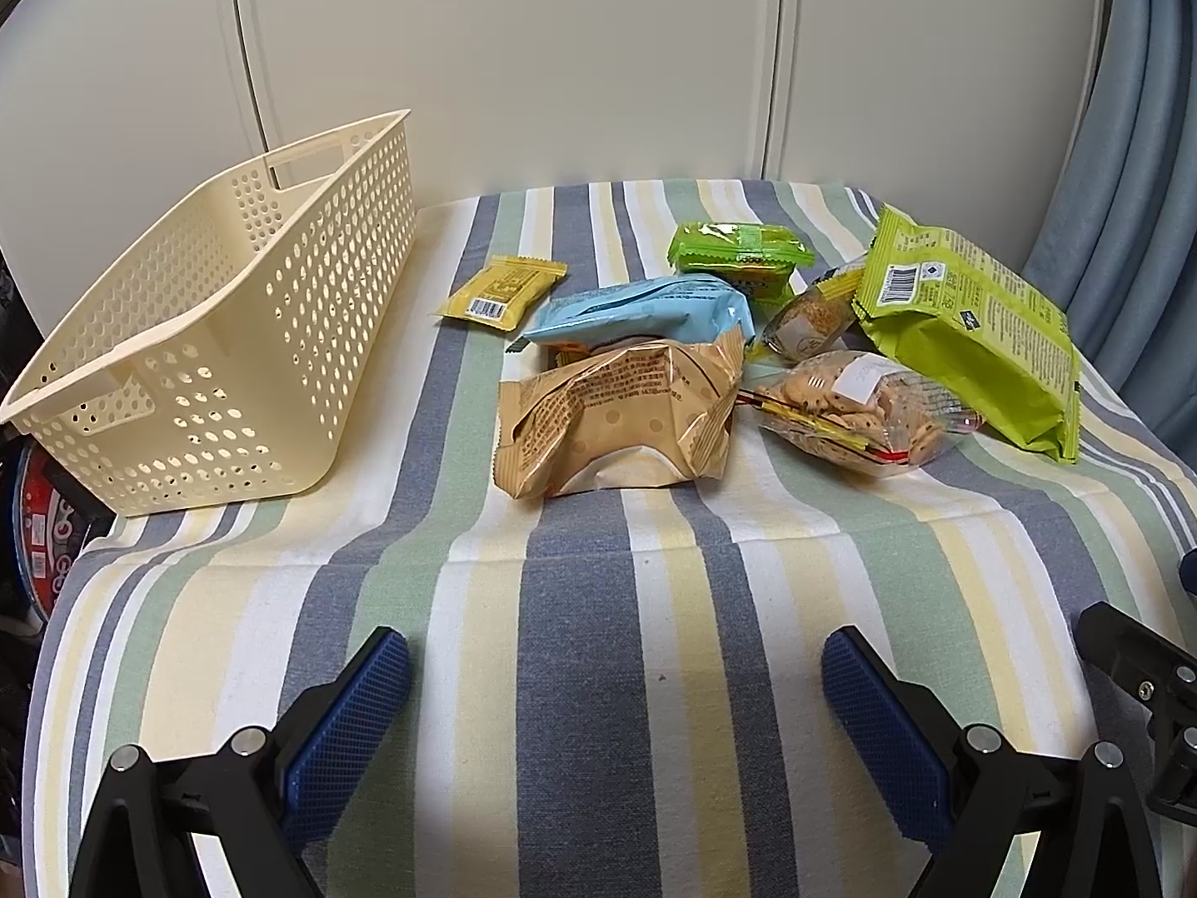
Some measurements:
**closer one? the long pale-green packet @ <939, 306> / the cream perforated basket
A) the long pale-green packet B) the cream perforated basket**
B)

**how long the tan packet @ <638, 415> is?
A) 15.0 cm B) 8.7 cm C) 44.3 cm D) 25.8 cm**
B)

